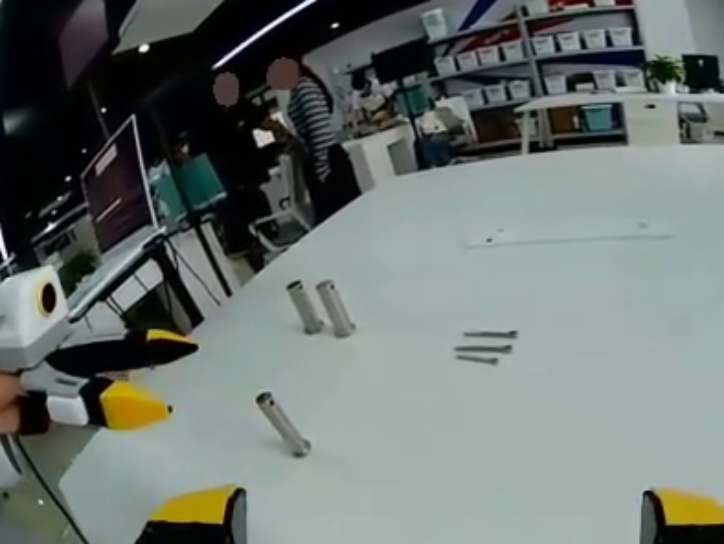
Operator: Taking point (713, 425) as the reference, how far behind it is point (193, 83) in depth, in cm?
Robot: Around 154.3 cm, I think.
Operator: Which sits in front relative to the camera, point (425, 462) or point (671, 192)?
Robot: Point (425, 462) is closest.
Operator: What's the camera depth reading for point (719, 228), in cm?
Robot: About 35.0 cm from the camera.
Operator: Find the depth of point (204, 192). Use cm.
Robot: 181.5 cm or so.
